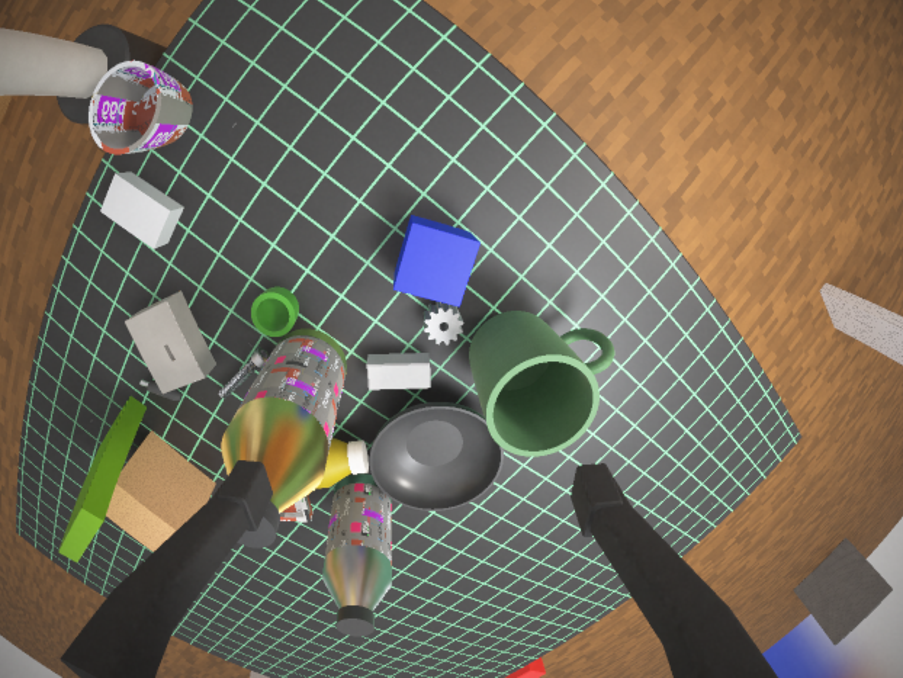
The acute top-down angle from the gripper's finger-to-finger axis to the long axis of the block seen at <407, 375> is 1°.
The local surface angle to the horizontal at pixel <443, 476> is 26°.
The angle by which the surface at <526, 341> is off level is 89°.
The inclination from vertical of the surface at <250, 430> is 28°.
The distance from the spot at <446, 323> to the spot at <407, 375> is 54 millimetres.
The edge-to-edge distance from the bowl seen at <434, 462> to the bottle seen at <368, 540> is 10 millimetres.
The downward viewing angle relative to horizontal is 67°.
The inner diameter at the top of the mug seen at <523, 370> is 74 millimetres.
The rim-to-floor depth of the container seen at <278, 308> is 15 millimetres.
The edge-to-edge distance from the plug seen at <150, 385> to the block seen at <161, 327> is 7 millimetres.
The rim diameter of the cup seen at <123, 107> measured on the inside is 61 millimetres.
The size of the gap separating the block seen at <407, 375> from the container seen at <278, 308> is 68 millimetres.
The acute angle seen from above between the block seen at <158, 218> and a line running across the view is 36°.
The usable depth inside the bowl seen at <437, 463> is 30 millimetres.
